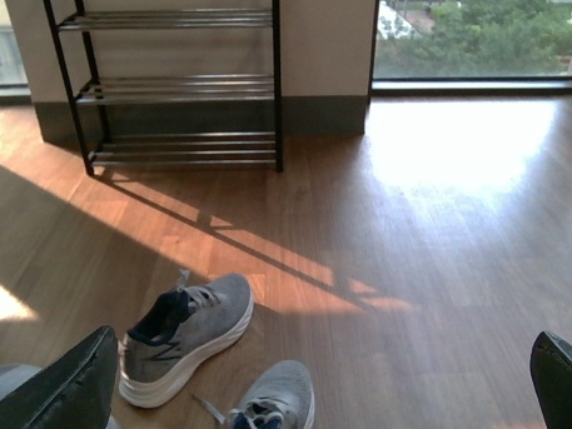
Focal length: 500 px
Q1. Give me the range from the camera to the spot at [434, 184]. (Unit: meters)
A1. 1.215 meters

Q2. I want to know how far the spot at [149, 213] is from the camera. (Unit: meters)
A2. 1.114 meters

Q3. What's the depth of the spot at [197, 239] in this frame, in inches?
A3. 40.2 inches

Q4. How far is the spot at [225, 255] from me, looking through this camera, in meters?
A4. 0.967 meters

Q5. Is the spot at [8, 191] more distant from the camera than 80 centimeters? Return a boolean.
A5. true

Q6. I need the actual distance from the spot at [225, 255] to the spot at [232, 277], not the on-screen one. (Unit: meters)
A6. 0.153 meters

